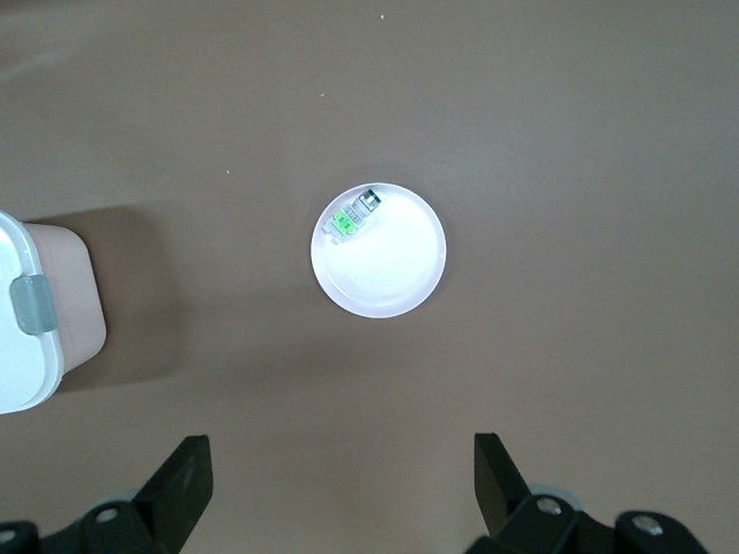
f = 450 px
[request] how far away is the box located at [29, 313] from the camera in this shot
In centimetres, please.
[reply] 49.0 centimeters
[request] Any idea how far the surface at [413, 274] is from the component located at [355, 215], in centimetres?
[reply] 11.7 centimeters
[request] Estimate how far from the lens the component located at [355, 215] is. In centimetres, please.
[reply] 59.4 centimeters
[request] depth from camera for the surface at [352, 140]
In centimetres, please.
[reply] 61.1 centimeters
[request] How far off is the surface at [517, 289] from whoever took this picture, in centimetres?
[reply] 63.0 centimeters
